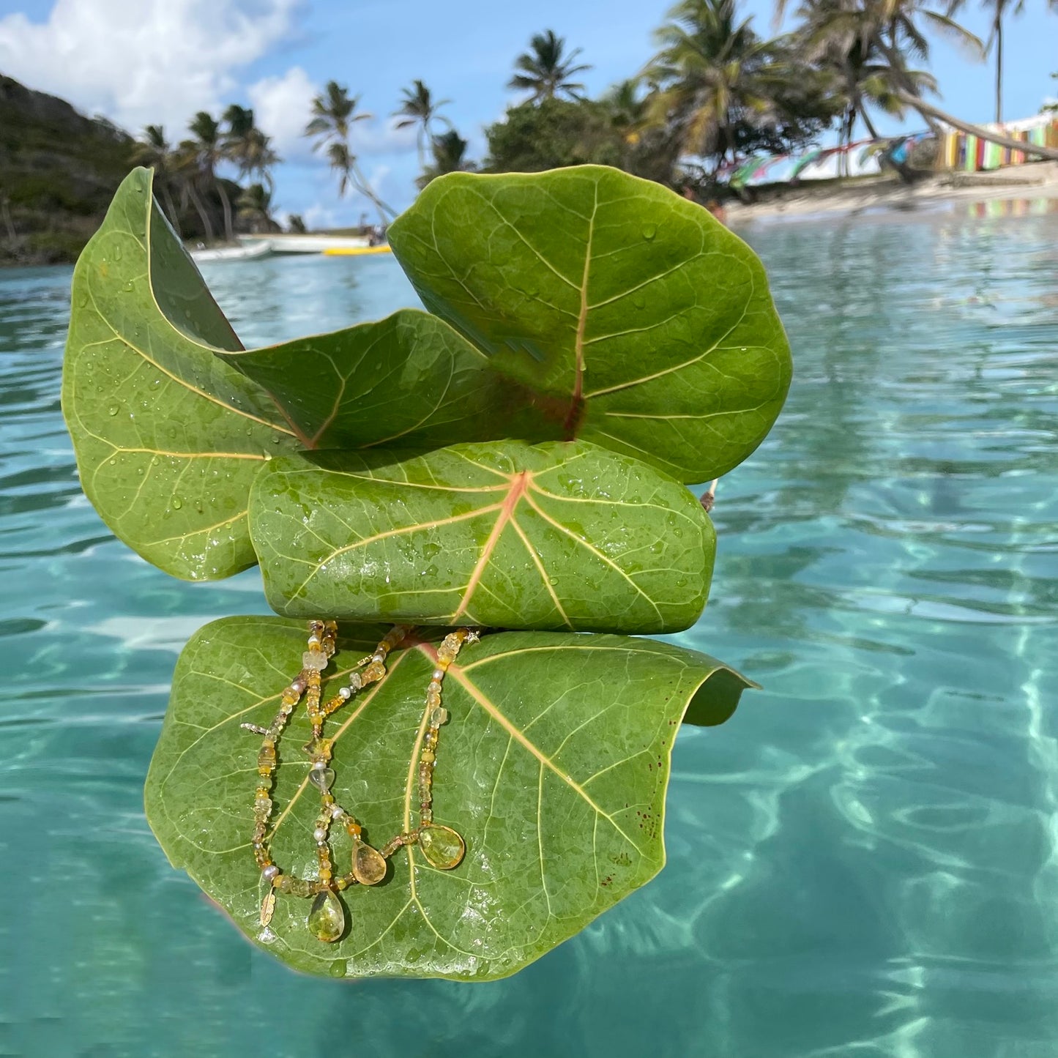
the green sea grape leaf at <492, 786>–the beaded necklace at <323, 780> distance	55 mm
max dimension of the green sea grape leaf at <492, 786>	191 mm
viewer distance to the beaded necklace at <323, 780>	423 mm
